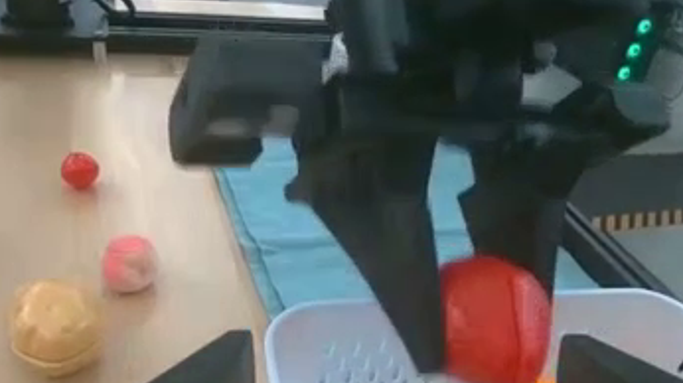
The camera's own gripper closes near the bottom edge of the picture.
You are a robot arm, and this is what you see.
the red toy strawberry at 496,303 offset from the fingertips along pointing direction:
9 cm
the red toy strawberry at 496,303 left/right from fingers:
Right 4 cm
